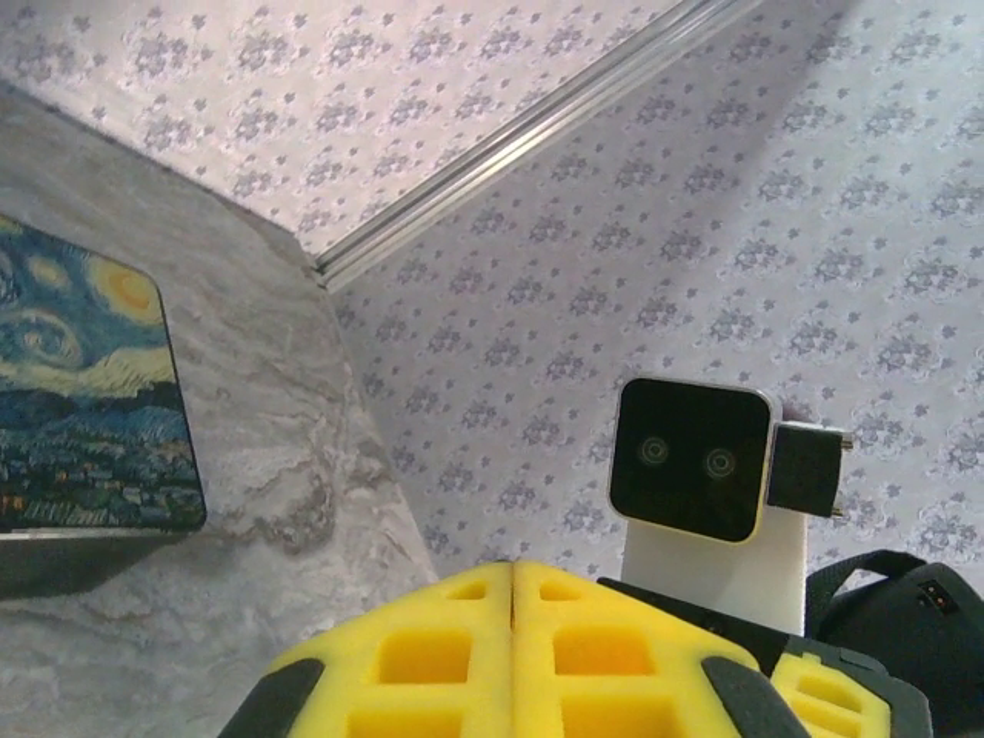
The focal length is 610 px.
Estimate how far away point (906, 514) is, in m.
0.60
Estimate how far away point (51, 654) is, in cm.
30.7
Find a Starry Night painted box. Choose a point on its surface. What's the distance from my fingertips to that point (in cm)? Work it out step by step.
Where the fingertips would meet: pixel (508, 597), depth ≈ 9.3 cm
Starry Night painted box: pixel (100, 483), depth ≈ 28.4 cm
Ahead = object depth - fingertip depth = 28.4 - 9.3 = 19.1 cm
Right of the fingertips ≈ -19.1 cm
Down from the fingertips ≈ 1.9 cm
Straight-line distance = √(ahead² + right² + down²) = √(19.1² + (-19.1)² + 1.9²) = 27.1 cm
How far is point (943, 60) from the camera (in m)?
0.66
